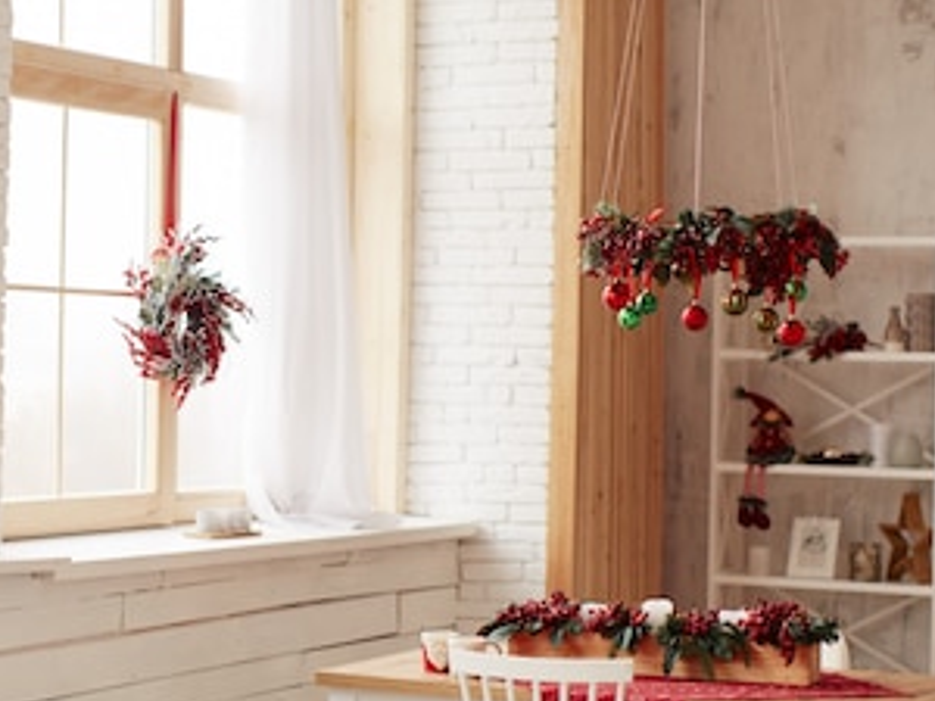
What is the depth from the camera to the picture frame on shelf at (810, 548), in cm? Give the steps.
Edge pixels: (813, 515), (813, 580)
Actual span across the line of sight: about 24.9 cm
Span in pixels = 580 - 515 = 65 px
Focal length: about 2360 px
Distance from the camera = focal length * actual span / span in pixels = 2360 * 24.9 / 65 = 904.1 cm
